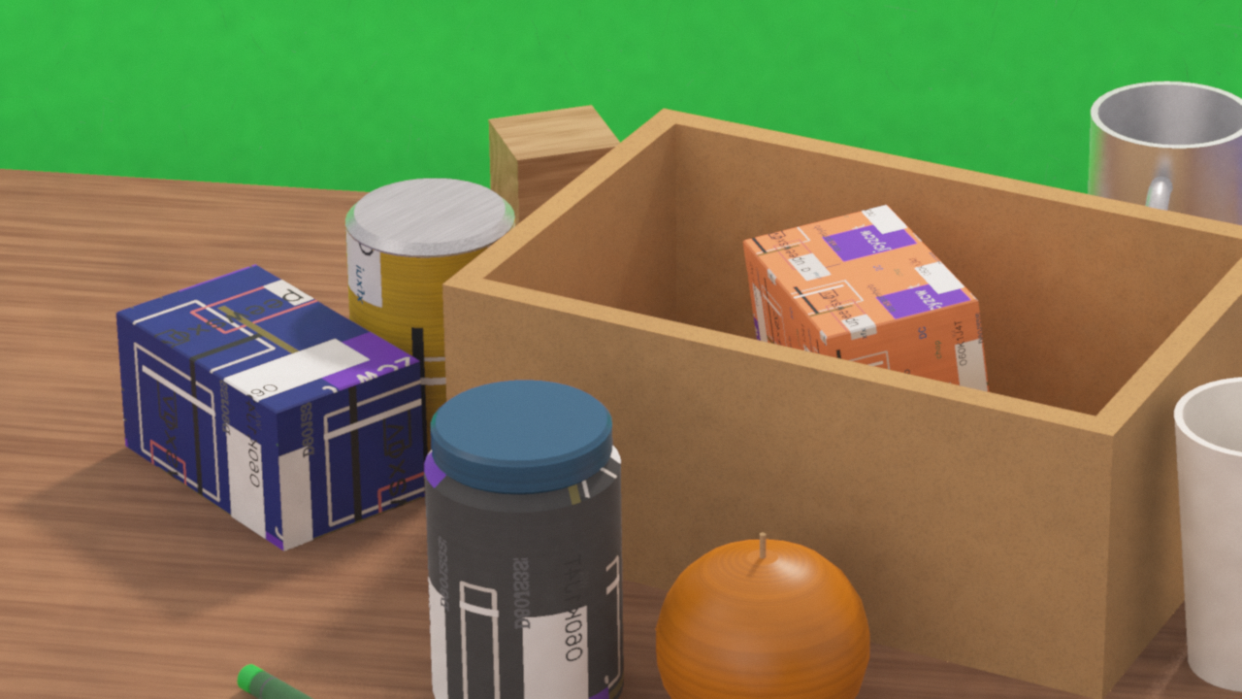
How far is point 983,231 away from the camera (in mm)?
1964

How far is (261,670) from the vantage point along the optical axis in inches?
71.36

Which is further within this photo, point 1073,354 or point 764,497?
point 1073,354

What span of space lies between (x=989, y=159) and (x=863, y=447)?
64.8 centimetres

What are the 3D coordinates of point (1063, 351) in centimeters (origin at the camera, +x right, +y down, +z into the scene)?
(19.4, 0.1, 197.0)

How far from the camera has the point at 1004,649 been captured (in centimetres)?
181.6

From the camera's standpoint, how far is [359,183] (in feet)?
8.22

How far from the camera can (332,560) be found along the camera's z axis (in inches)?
75.29

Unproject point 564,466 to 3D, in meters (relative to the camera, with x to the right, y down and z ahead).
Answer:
(-0.022, 0.045, 1.730)

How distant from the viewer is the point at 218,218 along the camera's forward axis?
7.270 feet

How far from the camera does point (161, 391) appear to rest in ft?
6.44

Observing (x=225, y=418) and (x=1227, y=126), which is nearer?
(x=225, y=418)

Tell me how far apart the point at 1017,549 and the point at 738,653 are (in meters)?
0.13

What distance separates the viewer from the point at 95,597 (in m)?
1.89

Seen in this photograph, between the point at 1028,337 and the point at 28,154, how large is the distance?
2.507ft

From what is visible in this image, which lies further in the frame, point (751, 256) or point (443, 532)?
point (751, 256)

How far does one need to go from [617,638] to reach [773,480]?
0.10m

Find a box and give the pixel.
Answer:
(272, 406)
